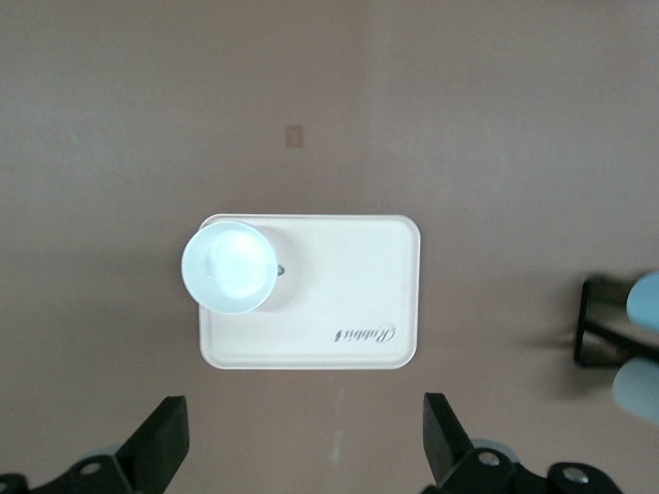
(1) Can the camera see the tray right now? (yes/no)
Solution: yes
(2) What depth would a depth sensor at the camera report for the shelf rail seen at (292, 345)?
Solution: This image doesn't seem to have a shelf rail in it.
